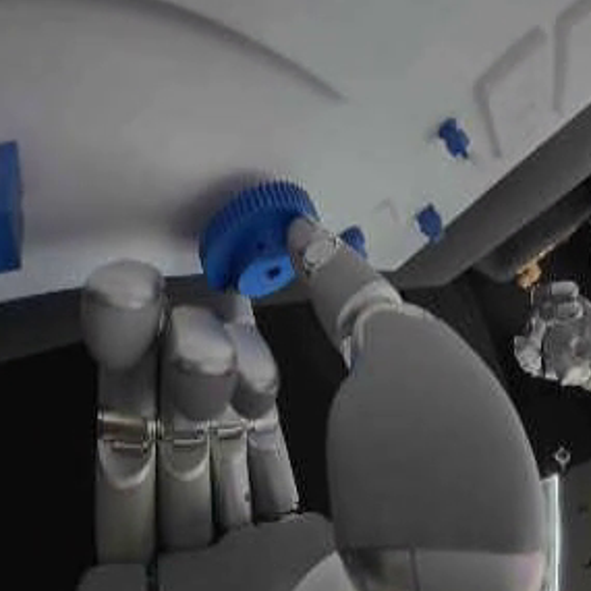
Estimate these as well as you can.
Could you estimate how far the blue gear at (249,235) is from the camera in mm? Tell me briefly. It's about 131 mm away.
what depth is the surface at (370,198) at
(in mm) Tell me briefly. It's roughly 186 mm from the lens.
Which sits closer to the camera, the surface at (469,127) or the surface at (169,144), in this frame? Tell me briefly. The closer one is the surface at (169,144).
Compute the norm of the vector from the surface at (382,239) to the blue gear at (249,235). (in mm) Tell me briefly. ~158 mm
Is it the surface at (295,210) or the surface at (382,239) that's closer to the camera? Tell me briefly. Looks like the surface at (295,210).
distance camera the surface at (507,301)
(in mm) Tell me briefly. The surface at (507,301) sits about 2089 mm away.
Work out how far the surface at (469,127) is from the surface at (507,301). (in mm) Tell me briefly. Roughly 2616 mm in a straight line.
Quick one: depth of the surface at (428,69) in mm? Tell me briefly. 111 mm from the camera.
